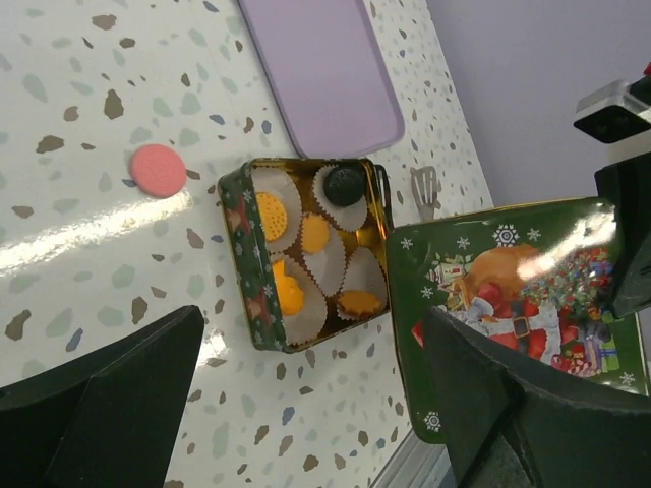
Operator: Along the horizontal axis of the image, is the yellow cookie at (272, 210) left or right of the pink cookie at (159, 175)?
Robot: Right.
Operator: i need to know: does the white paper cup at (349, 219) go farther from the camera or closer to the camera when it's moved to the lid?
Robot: Closer.
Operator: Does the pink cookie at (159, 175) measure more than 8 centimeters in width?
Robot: No.
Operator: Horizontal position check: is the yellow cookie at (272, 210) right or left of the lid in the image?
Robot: Left.
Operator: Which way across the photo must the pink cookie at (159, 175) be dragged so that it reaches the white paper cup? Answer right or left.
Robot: Right.
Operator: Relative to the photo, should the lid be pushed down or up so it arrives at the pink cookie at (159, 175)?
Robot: Up.
